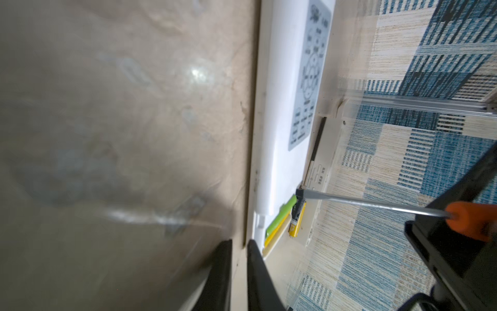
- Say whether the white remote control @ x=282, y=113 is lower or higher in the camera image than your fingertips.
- In the camera image, the white remote control @ x=282, y=113 appears higher than the fingertips.
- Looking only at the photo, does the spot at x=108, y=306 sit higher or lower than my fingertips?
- The spot at x=108, y=306 is lower in the photo.
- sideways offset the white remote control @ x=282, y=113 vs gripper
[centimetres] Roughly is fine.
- My estimate is 2 cm right.
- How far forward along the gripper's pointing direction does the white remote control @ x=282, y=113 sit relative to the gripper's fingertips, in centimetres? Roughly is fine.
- 1 cm from the fingertips.
